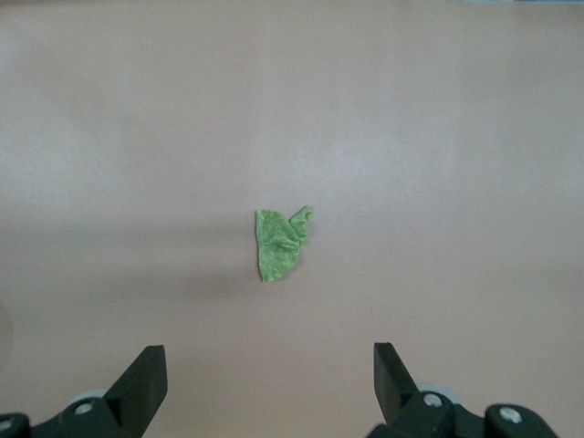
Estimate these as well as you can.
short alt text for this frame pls Green leafy scrap on a beige surface
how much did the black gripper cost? Can't tell its price from a photo.
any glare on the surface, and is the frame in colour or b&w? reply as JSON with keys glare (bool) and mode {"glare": true, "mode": "colour"}
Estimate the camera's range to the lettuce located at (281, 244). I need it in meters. 0.57
